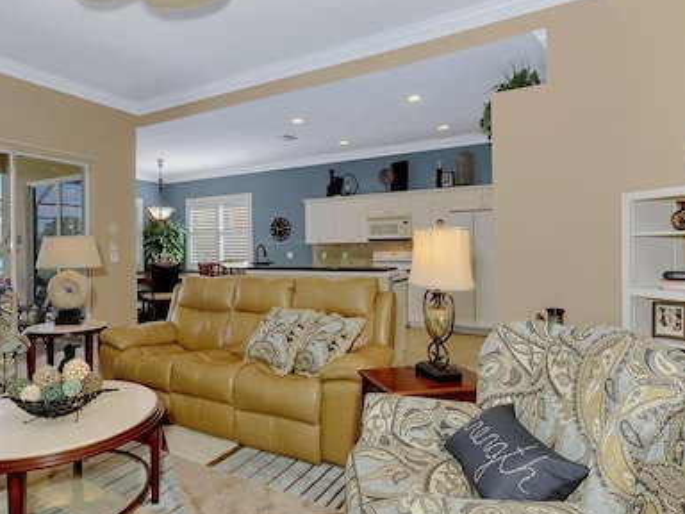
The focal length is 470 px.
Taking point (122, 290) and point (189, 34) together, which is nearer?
point (189, 34)

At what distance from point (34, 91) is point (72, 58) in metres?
0.67

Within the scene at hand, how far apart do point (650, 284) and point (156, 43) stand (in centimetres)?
391

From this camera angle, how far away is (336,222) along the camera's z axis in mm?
7752

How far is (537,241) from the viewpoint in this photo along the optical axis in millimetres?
3457

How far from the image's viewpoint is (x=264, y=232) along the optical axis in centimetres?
860

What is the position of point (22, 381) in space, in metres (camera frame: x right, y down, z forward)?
(-1.40, 0.54, 1.90)

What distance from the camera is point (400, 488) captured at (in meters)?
1.47

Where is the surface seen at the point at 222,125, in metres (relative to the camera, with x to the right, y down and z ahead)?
(-1.55, -1.66, 5.81)

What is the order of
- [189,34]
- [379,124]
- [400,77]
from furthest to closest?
[379,124]
[400,77]
[189,34]

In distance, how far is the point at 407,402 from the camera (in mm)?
1944

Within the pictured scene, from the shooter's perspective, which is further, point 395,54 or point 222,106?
point 222,106

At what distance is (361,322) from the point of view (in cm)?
295

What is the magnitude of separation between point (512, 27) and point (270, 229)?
18.8 feet

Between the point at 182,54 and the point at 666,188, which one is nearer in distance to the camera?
the point at 666,188

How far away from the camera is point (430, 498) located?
117 cm

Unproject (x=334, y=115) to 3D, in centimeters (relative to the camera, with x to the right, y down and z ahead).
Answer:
(-14, -167, 557)

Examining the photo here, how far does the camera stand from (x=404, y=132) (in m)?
6.61

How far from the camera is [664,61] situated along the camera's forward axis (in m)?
3.08

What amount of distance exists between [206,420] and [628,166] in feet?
9.99

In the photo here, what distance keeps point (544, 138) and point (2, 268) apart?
4.81m

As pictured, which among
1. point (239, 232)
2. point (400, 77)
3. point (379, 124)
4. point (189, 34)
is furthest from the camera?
point (239, 232)

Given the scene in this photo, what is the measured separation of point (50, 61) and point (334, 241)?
4.82 metres
